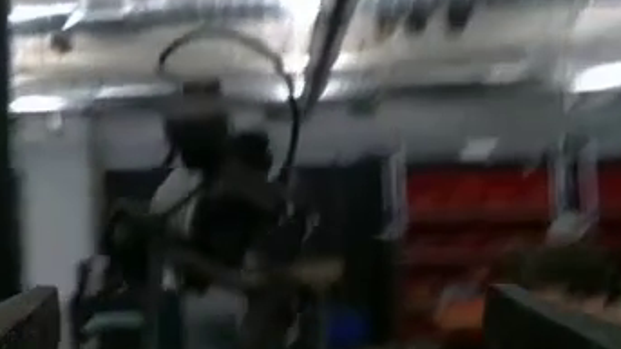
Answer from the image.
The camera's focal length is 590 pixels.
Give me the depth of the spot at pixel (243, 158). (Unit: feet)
Maybe 1.8 ft.
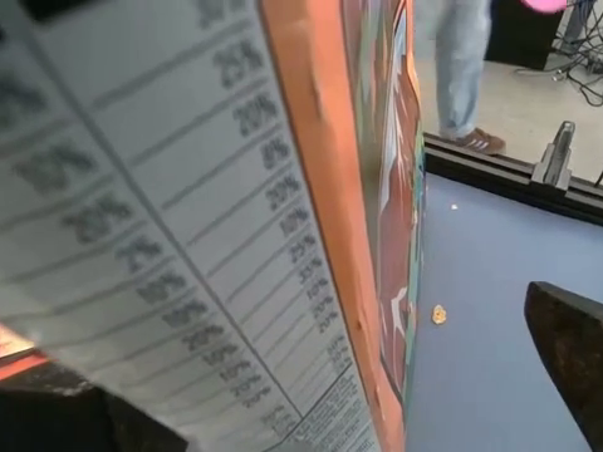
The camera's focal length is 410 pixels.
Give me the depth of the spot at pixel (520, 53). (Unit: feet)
Maybe 6.3 ft.
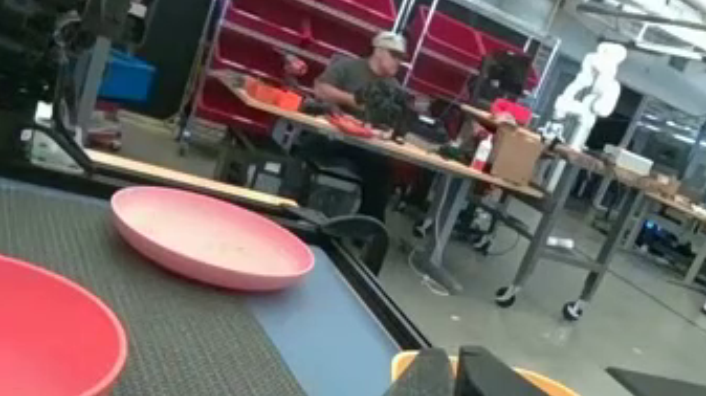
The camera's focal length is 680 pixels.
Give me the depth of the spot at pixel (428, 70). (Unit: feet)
Maybe 15.0 ft.
